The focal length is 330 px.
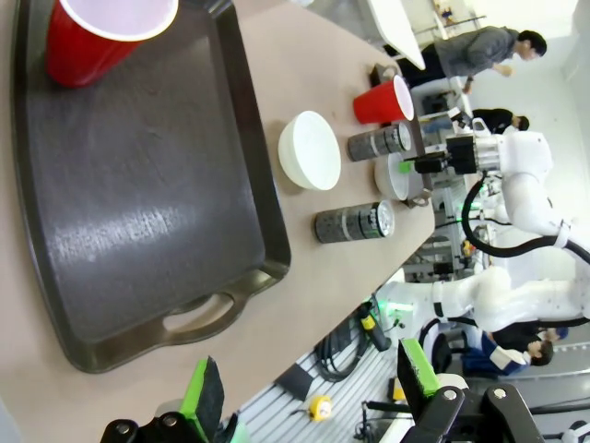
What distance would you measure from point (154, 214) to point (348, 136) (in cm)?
45.1

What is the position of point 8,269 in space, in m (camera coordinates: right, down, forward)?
(-0.215, 0.032, 0.183)

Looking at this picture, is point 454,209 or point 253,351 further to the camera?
point 454,209

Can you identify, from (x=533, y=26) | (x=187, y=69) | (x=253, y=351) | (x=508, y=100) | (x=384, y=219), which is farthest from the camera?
(x=508, y=100)

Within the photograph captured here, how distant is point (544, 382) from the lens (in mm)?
2463

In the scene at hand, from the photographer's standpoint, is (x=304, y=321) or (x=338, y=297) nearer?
(x=304, y=321)

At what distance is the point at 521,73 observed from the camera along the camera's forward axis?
143.81 inches

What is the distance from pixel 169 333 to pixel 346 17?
1.21 metres

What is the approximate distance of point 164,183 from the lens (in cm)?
30.9

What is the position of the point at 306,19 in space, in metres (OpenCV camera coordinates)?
(0.023, -0.407, 0.573)

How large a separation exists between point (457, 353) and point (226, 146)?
2910 millimetres

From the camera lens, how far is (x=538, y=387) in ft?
8.05

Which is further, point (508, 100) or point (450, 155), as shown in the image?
point (508, 100)

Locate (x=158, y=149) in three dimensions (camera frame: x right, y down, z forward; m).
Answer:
(-0.135, -0.075, 0.305)

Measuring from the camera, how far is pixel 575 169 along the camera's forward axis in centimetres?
344.7

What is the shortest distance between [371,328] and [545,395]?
3014 millimetres

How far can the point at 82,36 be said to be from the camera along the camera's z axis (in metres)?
0.16

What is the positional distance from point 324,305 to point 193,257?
0.25 m

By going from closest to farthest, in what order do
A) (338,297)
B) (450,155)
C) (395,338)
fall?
(338,297), (450,155), (395,338)

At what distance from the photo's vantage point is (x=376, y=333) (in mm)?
886

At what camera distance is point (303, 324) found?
46.3 centimetres

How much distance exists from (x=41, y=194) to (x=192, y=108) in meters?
0.19

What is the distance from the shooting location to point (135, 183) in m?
0.28
